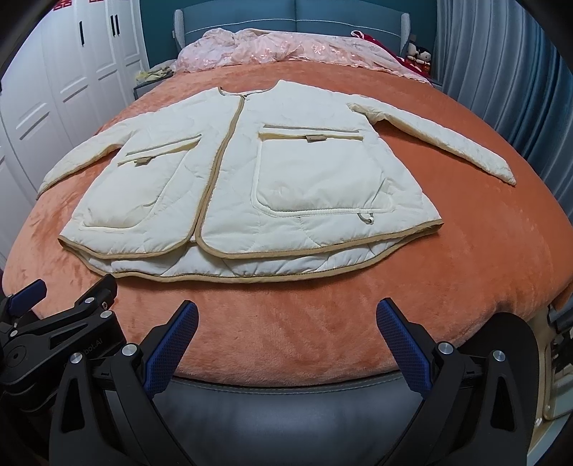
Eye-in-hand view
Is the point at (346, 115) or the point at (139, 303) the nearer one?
point at (139, 303)
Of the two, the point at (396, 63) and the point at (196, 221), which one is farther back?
point at (396, 63)
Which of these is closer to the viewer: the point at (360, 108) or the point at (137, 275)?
point at (137, 275)
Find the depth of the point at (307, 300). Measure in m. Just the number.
0.182
